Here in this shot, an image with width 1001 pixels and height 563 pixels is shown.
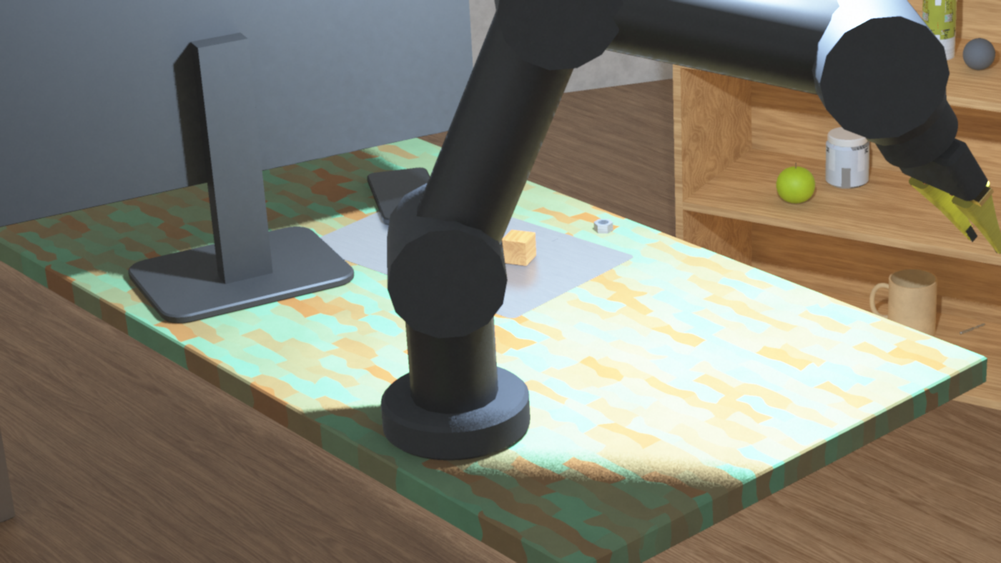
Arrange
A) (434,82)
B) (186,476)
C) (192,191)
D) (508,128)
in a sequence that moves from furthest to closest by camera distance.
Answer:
(186,476) > (192,191) > (434,82) > (508,128)

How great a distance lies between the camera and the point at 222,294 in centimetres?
227.4

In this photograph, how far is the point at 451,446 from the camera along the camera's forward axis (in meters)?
1.93

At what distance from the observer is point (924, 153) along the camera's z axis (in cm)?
180.9

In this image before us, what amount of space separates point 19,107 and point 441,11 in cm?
47.5

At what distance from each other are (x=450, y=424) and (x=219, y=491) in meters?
1.83

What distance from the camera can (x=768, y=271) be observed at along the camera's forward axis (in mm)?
4321

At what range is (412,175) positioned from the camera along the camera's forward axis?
2.57 m

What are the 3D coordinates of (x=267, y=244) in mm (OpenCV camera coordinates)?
(-255, -40, 2302)

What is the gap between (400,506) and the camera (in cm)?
360.4

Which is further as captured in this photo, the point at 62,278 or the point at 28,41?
the point at 62,278

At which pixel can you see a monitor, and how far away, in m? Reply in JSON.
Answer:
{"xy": [216, 119], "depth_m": 2.223}

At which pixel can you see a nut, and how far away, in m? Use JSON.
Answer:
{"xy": [603, 226], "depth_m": 2.391}

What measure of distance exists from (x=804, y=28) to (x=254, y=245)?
77.6 cm

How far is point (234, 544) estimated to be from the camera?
352.0cm

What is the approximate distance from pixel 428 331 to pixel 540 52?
278 mm

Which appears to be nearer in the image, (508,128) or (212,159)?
(508,128)

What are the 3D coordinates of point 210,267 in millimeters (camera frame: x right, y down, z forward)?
(-322, -15, 2340)

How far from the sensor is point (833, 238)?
421.1cm
